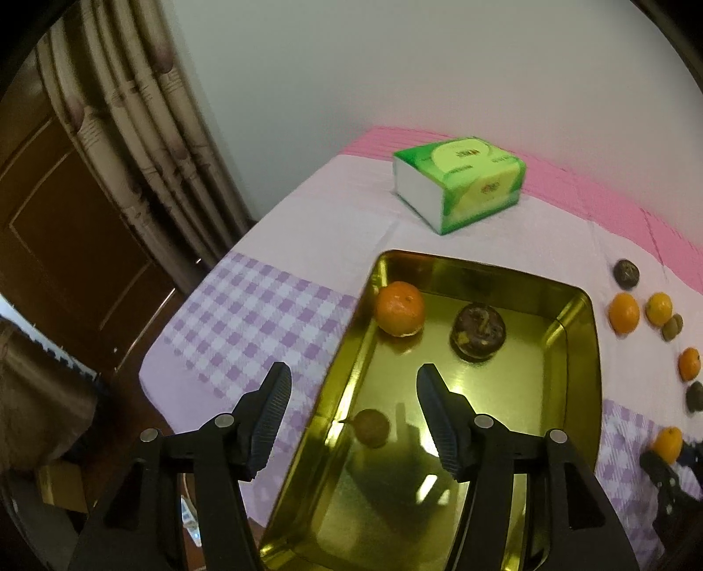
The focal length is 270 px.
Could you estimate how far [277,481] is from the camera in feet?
0.523

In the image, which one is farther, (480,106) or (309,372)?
(480,106)

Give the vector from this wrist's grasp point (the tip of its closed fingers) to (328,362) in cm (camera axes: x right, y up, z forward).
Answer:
(-1.9, -1.7, 7.8)

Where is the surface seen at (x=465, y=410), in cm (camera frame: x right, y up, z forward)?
(3.8, -3.8, 8.0)

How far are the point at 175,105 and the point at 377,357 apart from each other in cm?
100.9

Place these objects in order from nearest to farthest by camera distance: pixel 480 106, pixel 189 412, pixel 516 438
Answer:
1. pixel 516 438
2. pixel 189 412
3. pixel 480 106

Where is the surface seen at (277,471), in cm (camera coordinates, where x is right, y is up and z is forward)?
(-5.6, -12.8, 16.4)

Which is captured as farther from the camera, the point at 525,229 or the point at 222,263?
the point at 222,263

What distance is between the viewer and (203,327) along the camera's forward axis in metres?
0.251

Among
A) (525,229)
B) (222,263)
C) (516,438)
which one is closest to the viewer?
(516,438)

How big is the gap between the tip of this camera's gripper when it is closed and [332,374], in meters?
0.032

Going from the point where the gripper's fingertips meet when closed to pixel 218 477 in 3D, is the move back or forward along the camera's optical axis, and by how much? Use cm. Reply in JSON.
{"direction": "back", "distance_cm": 7.9}

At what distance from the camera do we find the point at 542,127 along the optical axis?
0.303 metres

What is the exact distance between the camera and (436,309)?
0.219 metres

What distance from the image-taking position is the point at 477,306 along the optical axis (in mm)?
188

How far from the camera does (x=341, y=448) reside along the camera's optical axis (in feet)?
0.552

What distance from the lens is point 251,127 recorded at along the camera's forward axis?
2.157 ft

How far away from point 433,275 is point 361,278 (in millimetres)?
74

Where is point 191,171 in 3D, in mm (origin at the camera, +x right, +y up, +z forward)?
(-578, 450, 765)

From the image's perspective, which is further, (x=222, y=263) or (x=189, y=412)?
(x=222, y=263)

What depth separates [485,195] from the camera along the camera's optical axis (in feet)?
0.817

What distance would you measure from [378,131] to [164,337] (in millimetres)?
507

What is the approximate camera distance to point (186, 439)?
0.214 feet

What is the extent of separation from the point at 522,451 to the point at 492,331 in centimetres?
12.7

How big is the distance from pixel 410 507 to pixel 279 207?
36.6 centimetres

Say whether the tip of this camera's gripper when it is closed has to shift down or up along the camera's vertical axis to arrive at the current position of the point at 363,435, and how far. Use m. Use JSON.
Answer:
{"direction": "down", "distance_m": 0.062}

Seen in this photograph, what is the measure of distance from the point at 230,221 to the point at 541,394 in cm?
115.2
